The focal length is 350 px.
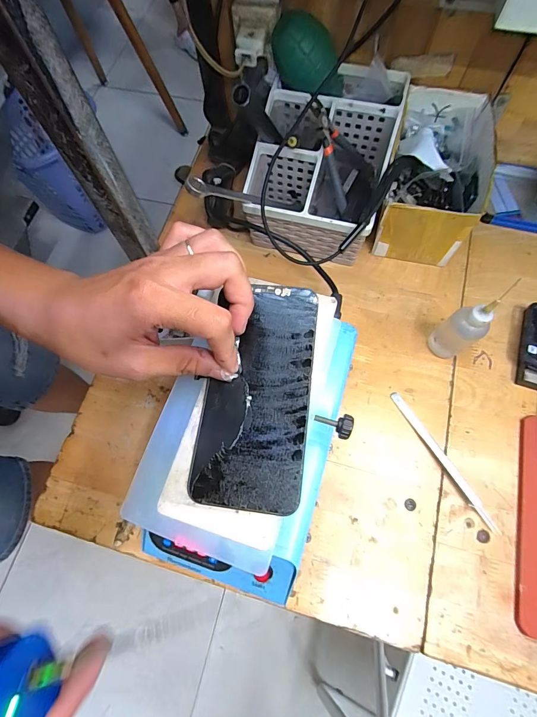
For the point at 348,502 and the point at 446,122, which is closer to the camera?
the point at 348,502

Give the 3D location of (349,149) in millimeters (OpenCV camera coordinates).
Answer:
(99, -255, 427)

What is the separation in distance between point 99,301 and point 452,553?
37.3 centimetres

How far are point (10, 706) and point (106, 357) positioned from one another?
0.537 feet

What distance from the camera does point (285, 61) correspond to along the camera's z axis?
0.373 metres

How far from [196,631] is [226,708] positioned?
173 millimetres

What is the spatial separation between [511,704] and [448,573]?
15.42 inches

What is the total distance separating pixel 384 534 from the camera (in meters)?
0.340

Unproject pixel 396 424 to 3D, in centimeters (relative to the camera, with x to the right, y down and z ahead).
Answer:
(13.8, 7.1, 37.6)

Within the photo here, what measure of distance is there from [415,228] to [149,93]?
1.668 m

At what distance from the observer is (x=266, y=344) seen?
0.847 ft

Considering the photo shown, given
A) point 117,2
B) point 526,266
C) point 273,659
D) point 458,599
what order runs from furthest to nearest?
point 117,2 → point 273,659 → point 526,266 → point 458,599

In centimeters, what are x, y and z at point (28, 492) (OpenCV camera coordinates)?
(-43.9, 24.5, 64.0)

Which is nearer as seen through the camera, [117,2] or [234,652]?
[234,652]

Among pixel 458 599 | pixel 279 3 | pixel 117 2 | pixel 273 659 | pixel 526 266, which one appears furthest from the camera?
pixel 117 2

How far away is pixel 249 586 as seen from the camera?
294 mm

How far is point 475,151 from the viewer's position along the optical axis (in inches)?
15.81

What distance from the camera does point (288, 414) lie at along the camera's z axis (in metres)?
0.244

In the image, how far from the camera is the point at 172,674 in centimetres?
88.6

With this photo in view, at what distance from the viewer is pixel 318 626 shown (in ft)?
2.933

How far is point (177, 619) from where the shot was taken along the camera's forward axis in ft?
3.038

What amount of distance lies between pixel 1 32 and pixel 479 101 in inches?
17.50

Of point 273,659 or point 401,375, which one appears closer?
point 401,375
